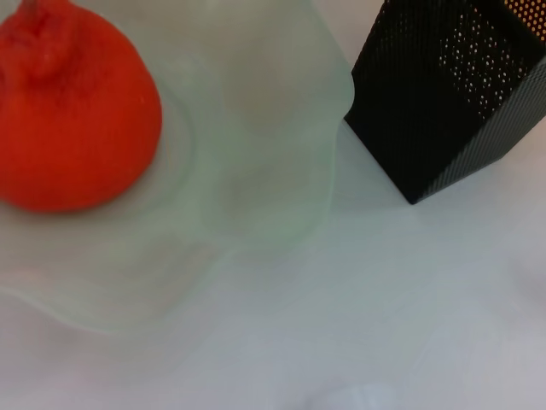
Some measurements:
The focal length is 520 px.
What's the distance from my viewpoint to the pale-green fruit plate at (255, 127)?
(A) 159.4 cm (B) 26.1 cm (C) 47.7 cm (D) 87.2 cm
B
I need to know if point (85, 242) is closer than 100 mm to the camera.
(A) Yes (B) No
B
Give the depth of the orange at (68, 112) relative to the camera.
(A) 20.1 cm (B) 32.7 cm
A
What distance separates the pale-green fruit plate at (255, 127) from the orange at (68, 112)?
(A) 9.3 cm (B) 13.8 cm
A
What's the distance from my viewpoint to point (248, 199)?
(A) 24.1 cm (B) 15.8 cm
A
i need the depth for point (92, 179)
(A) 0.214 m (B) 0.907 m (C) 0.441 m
A
